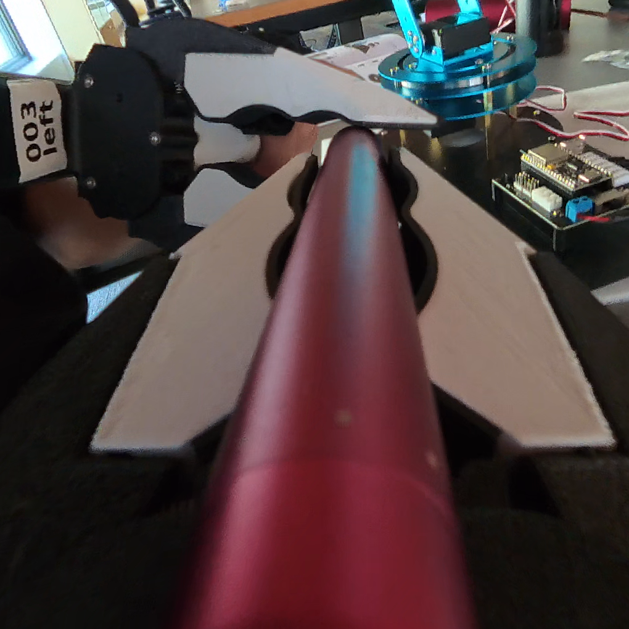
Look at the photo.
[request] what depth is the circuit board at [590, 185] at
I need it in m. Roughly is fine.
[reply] I'd estimate 0.25 m.
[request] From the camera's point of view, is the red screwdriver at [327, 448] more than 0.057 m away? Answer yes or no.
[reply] no
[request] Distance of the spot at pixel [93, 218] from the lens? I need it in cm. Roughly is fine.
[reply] It's about 35 cm away.
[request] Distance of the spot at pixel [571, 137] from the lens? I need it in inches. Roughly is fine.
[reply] It's about 13 in away.
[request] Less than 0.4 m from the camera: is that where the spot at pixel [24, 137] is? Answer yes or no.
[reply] yes
